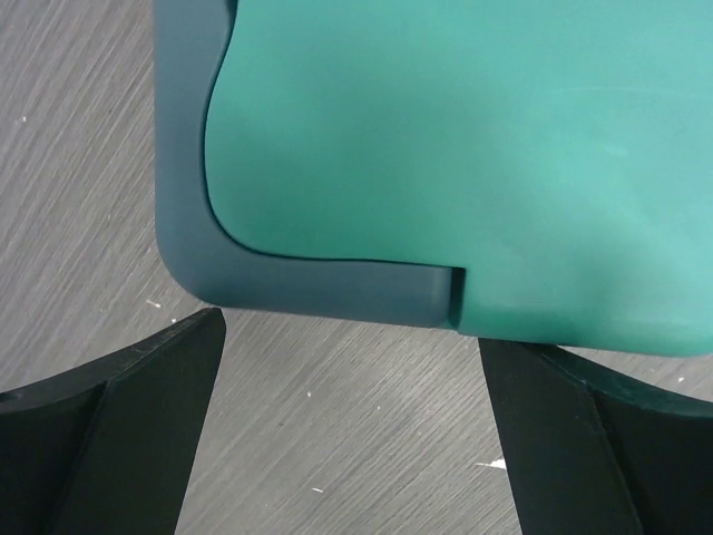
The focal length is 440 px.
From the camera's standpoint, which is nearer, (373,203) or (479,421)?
(373,203)

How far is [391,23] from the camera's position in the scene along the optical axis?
0.315 ft

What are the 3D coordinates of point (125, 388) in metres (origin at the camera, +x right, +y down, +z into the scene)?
(-0.046, 0.024, 0.086)

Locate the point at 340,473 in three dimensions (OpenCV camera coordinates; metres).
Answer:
(-0.011, 0.135, 0.288)

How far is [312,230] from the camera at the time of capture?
105mm

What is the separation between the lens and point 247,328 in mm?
281

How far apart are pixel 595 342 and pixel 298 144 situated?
0.084 meters

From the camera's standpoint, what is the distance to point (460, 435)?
27.0 cm

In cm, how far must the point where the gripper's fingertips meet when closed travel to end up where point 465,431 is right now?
16.2

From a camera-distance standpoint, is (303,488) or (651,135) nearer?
(651,135)

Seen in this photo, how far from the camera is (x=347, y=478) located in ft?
0.945

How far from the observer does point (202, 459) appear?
0.996 ft

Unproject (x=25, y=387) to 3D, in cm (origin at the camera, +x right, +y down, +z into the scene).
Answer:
(-6.1, 2.1, 7.9)

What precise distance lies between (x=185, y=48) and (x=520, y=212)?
0.089 m

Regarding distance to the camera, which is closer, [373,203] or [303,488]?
[373,203]

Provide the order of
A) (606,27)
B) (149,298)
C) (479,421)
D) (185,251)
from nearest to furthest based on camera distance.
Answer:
1. (606,27)
2. (185,251)
3. (479,421)
4. (149,298)

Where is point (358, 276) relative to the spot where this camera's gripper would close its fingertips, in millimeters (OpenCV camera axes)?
(3, -15, -44)

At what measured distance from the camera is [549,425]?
9.6 centimetres

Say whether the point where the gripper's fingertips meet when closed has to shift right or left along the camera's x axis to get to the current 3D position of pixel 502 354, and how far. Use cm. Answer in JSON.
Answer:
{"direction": "right", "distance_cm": 4.5}

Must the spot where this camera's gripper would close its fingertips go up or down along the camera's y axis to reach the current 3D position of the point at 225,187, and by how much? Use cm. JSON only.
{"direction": "up", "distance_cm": 3.7}

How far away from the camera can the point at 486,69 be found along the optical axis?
3.71 inches

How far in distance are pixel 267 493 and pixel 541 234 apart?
279 millimetres

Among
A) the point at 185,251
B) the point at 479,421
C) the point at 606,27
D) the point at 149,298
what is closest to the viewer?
the point at 606,27

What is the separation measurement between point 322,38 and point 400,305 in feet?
0.212

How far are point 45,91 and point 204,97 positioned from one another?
24.3cm

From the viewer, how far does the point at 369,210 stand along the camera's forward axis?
10.2 centimetres

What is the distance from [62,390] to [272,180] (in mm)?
61
